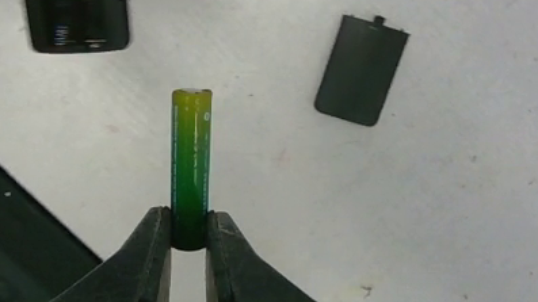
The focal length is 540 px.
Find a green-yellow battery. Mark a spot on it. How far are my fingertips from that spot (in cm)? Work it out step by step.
Where the fingertips would meet: pixel (187, 218), depth ≈ 14.9 cm
Green-yellow battery: pixel (193, 104), depth ≈ 13.6 cm
Ahead = object depth - fingertip depth = 13.6 - 14.9 = -1.3 cm
Right of the fingertips ≈ 0.2 cm
Down from the fingertips ≈ -3.1 cm
Total distance = √(ahead² + right² + down²) = √((-1.3)² + 0.2² + (-3.1)²) = 3.4 cm
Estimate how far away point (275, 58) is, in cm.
30.6
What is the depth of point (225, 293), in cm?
8.6
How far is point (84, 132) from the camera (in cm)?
32.3
